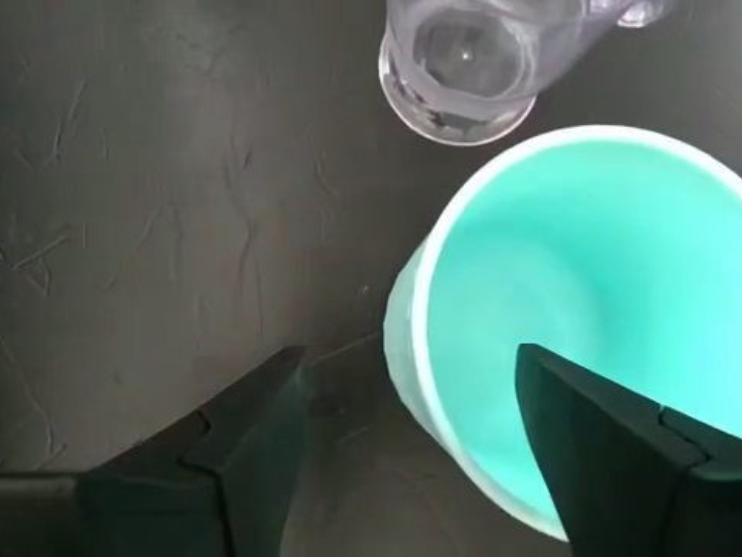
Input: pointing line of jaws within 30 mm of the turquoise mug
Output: No.
